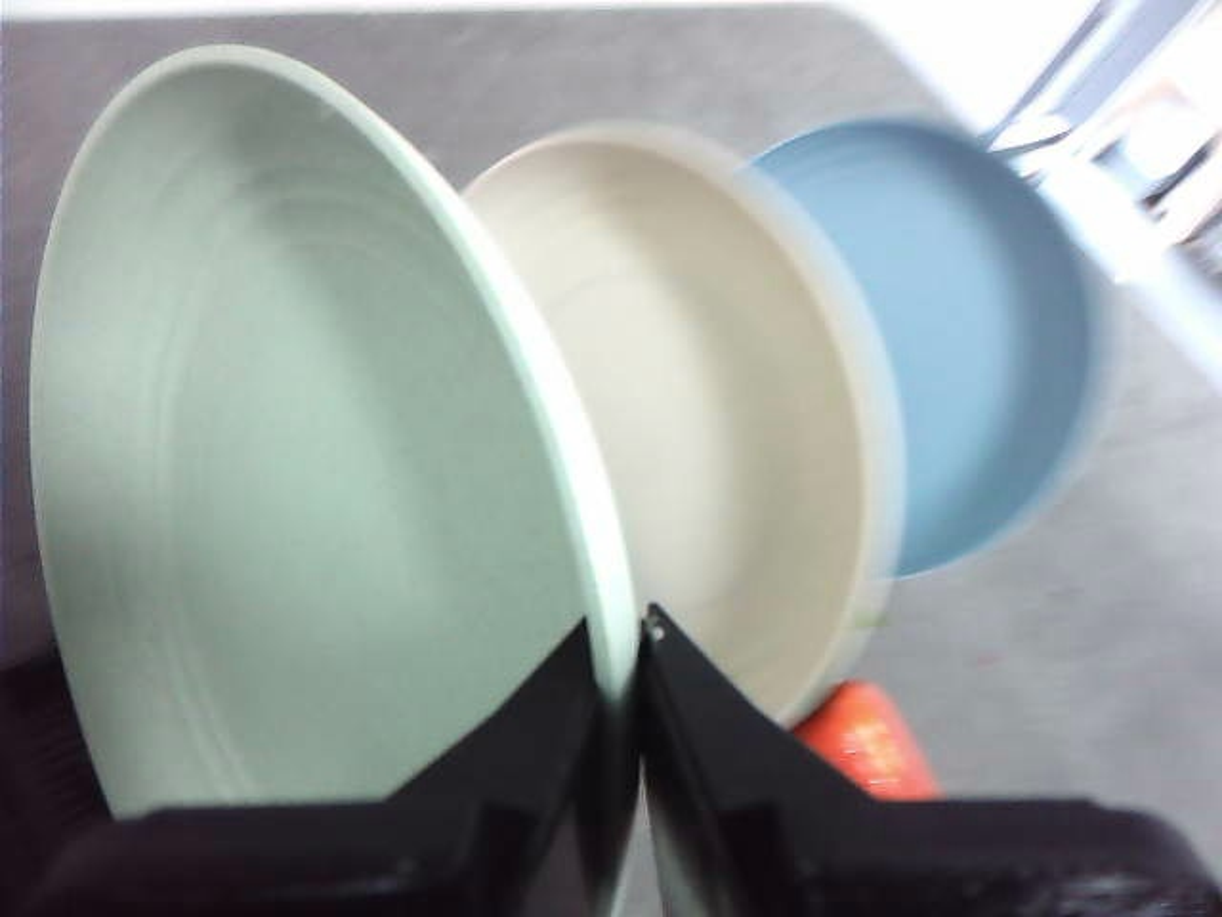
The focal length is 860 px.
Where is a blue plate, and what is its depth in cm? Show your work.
Position in the image: (961, 258)
Opposite edges: (885, 121), (1024, 510)
Apparent size = sqrt((1024 - 885)^2 + (510 - 121)^2) = 413 px
Actual size ≈ 17.3 cm
Distance from the camera = focal length * actual size / apparent size = 860 * 17.3 / 413 = 36.0 cm
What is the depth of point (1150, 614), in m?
0.529
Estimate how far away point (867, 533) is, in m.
0.224
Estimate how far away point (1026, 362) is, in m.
0.361
